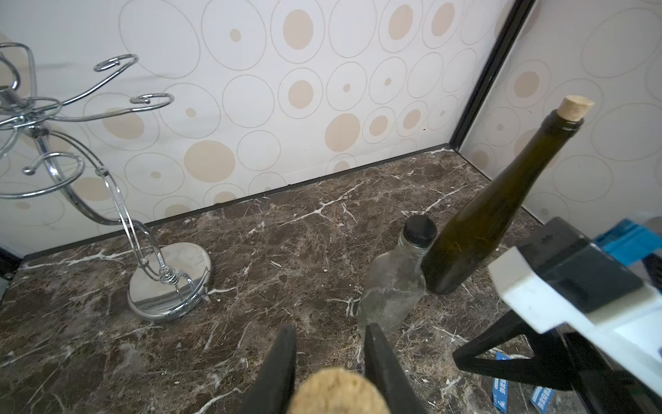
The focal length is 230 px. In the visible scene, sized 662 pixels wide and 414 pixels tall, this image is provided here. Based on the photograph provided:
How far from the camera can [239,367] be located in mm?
365

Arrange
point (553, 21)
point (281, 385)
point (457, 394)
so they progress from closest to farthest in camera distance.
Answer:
1. point (281, 385)
2. point (457, 394)
3. point (553, 21)

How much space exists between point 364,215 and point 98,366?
1.767 ft

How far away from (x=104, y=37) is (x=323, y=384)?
510 millimetres

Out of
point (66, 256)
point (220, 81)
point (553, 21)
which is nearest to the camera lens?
point (220, 81)

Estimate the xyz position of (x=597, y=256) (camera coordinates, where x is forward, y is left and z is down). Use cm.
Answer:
(9.8, -11.4, 2.0)

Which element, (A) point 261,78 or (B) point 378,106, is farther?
(B) point 378,106

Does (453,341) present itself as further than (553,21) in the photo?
No

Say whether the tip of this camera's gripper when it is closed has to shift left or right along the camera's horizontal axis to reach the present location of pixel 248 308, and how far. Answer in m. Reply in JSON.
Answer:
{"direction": "left", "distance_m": 0.145}

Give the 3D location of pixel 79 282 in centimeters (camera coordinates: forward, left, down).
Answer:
(44.4, 47.9, 13.7)

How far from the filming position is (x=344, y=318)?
16.37 inches

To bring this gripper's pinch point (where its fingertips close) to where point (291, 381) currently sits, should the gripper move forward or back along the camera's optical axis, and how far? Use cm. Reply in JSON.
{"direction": "back", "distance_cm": 2.0}

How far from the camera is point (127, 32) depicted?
0.35m

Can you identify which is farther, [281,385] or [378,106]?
[378,106]

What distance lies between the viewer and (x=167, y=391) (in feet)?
1.13

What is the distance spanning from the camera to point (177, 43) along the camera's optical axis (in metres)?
0.38

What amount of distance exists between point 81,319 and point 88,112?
0.33 metres

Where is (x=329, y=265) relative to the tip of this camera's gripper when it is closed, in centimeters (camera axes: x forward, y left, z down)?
(38.6, -0.2, 6.5)

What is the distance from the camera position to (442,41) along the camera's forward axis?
1.808 ft

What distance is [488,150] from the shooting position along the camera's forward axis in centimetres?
72.2

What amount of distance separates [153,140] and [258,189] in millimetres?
245

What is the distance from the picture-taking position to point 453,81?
0.64 metres

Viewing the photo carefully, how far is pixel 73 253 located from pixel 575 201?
1.13 meters

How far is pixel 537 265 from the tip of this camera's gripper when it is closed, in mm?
105

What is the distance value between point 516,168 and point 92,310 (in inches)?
27.15

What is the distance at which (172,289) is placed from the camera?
418 mm

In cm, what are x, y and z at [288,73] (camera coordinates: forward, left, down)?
(47.1, 8.0, -25.2)
